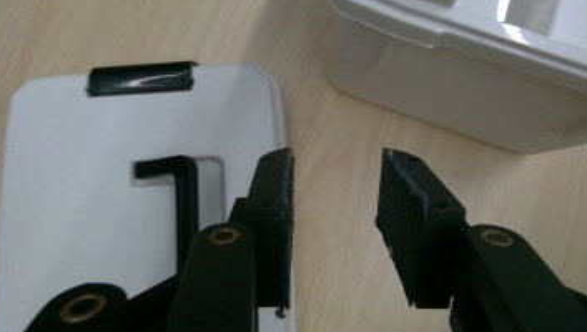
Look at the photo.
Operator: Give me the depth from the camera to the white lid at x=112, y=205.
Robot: 227 mm
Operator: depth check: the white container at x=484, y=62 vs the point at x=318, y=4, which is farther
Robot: The point at x=318, y=4
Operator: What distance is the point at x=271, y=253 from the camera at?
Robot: 77 mm
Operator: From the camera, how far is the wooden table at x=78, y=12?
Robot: 279 mm
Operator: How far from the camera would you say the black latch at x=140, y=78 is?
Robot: 238 mm
